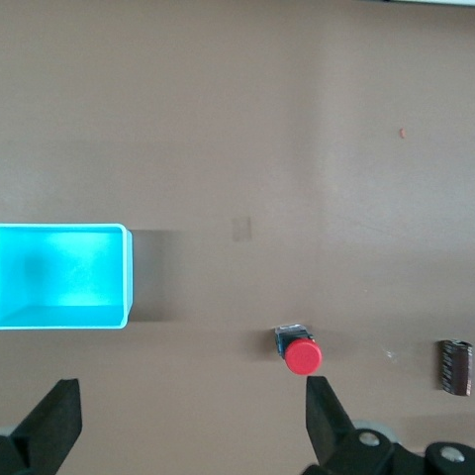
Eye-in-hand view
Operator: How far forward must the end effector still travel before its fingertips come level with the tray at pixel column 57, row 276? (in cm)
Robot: Roughly 29.3cm
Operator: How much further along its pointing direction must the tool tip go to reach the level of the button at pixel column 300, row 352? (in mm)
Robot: Roughly 231mm
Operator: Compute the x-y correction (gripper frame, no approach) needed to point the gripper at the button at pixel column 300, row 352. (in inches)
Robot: Right 3.7in / down 2.9in
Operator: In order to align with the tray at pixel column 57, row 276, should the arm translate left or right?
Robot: Left
